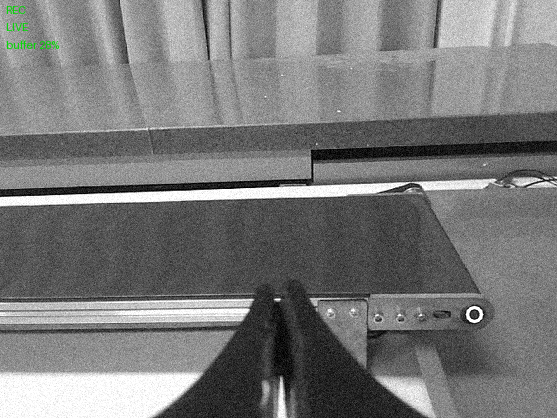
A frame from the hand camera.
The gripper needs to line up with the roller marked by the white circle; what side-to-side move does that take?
Right by 5.1 inches

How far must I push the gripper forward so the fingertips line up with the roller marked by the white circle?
5.7 inches

